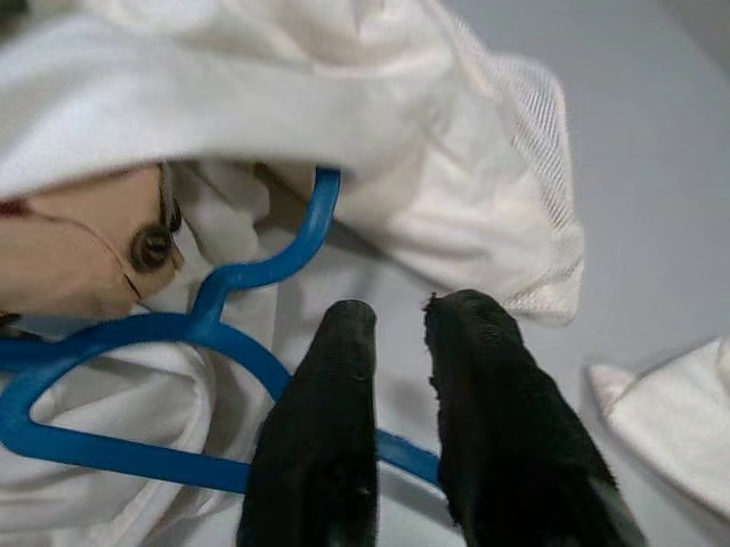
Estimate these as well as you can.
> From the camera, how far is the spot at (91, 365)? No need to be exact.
roughly 11 cm
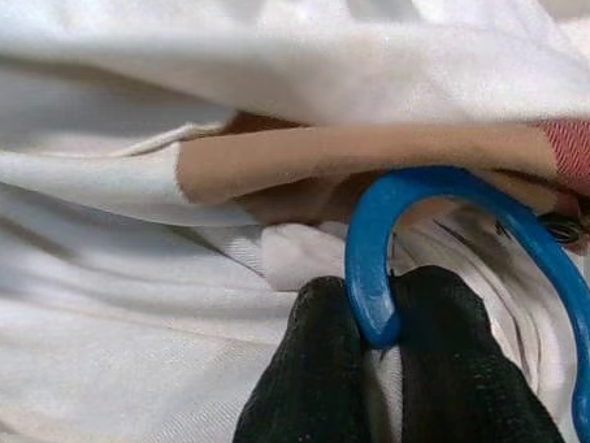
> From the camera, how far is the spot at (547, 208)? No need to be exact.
roughly 10 cm
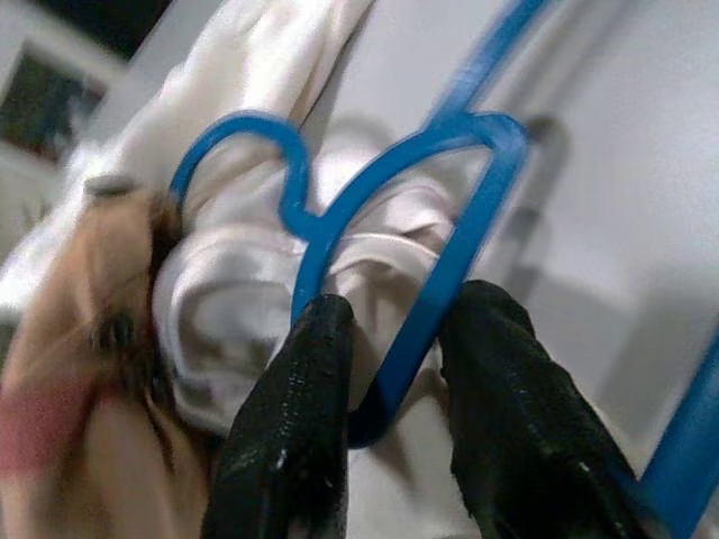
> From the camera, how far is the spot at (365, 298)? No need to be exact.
roughly 11 cm
